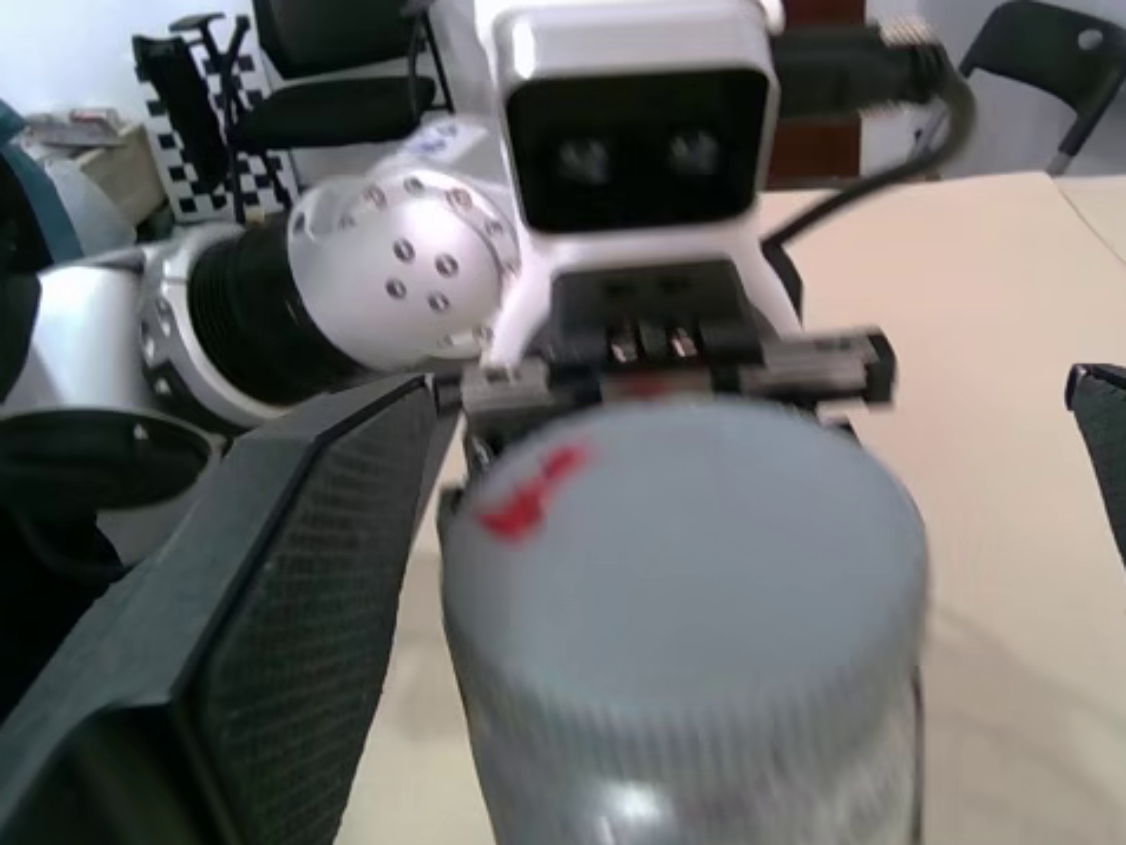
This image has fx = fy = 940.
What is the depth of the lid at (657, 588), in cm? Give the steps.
Actual span: about 4.5 cm
Opposite edges: (444, 588), (926, 588)
Span in pixels = 926 - 444 = 482 px
Distance = focal length * actual span / span in pixels = 940 * 4.5 / 482 = 8.8 cm
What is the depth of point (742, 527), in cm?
8.9
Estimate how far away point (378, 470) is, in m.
0.08
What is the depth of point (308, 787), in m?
0.07
